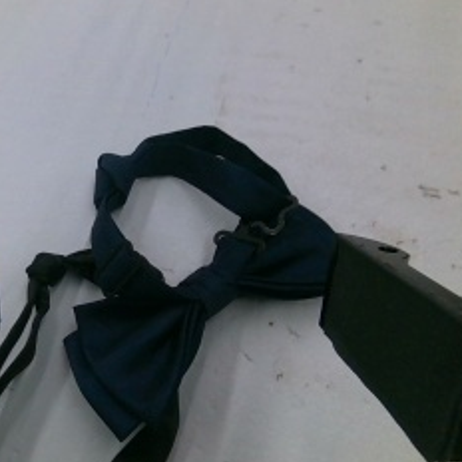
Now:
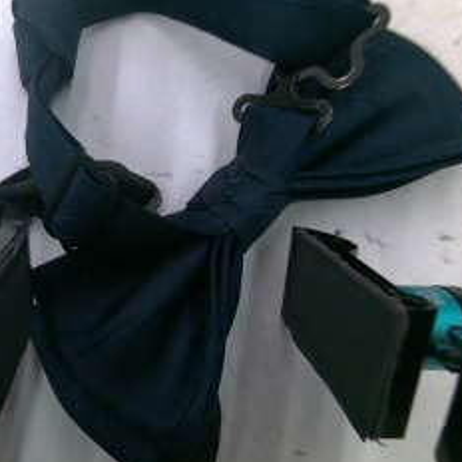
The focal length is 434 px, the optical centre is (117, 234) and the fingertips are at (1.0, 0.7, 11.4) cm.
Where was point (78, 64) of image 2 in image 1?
[129, 197]
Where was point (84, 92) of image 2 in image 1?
[129, 214]
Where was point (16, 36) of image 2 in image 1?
[97, 176]
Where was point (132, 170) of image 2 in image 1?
[150, 262]
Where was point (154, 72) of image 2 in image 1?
[173, 211]
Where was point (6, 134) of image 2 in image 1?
[77, 229]
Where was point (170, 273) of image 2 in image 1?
[159, 316]
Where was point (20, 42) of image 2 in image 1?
[99, 179]
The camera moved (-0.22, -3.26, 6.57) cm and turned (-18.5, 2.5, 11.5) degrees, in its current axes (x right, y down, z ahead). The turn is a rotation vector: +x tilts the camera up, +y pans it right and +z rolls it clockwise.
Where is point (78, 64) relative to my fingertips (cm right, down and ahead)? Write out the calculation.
In image 1: (129, 197)
Lens distortion: small
Corrected for the turn = (129, 197) rotated by (18.5, -2.5, -11.5) degrees = (87, 48)
Parallax in y = 48 - 64 = -16 px
Pixels from centre = 48 - 234 = -186 px
Depth = (focal length × move down - pixels from centre × move ahead) / parallax = (434 × (-3.26) - (-186) × 6.57) / (-16) = (-1414.84 - (-1222.02)) / (-16) = -192.82 / (-16) = 12.1 cm
Right of the camera = (x - centre x) × depth / focal length = (78 - 117) × 12.1 / 434 = -1.1 cm
Down from the camera = (y - centre y) × depth / focal length = (64 - 234) × 12.1 / 434 = -4.7 cm
Offset = (right, down, depth) - fingertips = (-1.1, -4.7, 12.1) - (1.0, 0.7, 11.4) = (-2.1, -5.4, 0.7) cm
If I closed now, would that point be between the fingertips? no
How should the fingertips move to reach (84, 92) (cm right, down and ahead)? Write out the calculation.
In image 1: (129, 214)
Lens distortion: small
Corrected for the turn = (129, 214) rotated by (18.5, -2.5, -11.5) degrees = (91, 67)
Parallax in y = 67 - 92 = -25 px
Pixels from centre = 67 - 234 = -167 px
Depth = (focal length × move down - pixels from centre × move ahead) / parallax = (434 × (-3.26) - (-167) × 6.57) / (-25) = (-1414.84 - (-1097.19)) / (-25) = -317.65 / (-25) = 12.7 cm
Right of the camera = (x - centre x) × depth / focal length = (84 - 117) × 12.7 / 434 = -1.0 cm
Down from the camera = (y - centre y) × depth / focal length = (92 - 234) × 12.7 / 434 = -4.2 cm
Offset = (right, down, depth) - fingertips = (-1.0, -4.2, 12.7) - (1.0, 0.7, 11.4) = (-2.0, -4.9, 1.3) cm
If I closed now, would that point be between the fingertips? no
